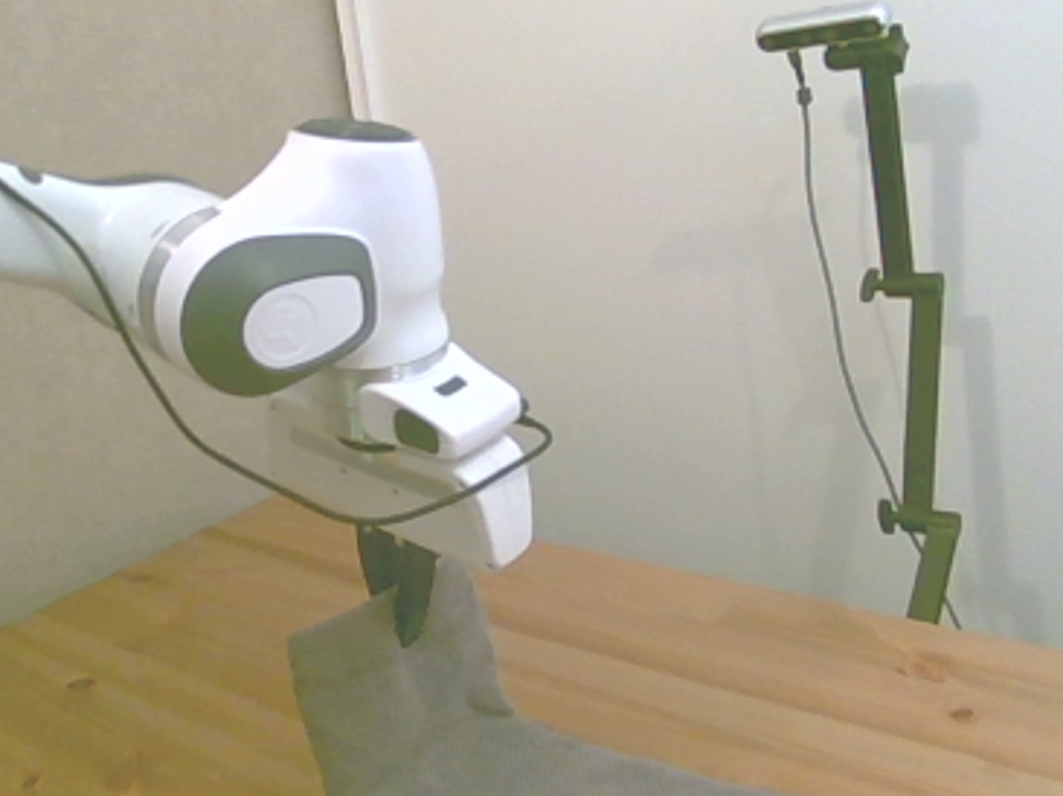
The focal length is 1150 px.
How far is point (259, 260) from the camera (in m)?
0.566
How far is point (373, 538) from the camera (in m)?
0.746
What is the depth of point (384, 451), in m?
0.685
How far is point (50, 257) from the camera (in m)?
0.623
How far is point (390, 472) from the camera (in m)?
0.701
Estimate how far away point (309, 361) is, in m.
0.591
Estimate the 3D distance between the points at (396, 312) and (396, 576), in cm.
19.7
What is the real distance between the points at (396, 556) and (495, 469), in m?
0.124
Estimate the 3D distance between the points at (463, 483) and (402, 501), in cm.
6.1
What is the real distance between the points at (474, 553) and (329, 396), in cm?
12.5
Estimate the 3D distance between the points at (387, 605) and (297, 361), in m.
0.240
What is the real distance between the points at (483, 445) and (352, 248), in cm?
14.0
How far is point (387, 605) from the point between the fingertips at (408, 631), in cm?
2.9
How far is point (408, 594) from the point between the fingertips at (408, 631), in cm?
4.7
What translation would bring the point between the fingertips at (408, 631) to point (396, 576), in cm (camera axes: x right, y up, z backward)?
-0.6, 4.3, 3.3
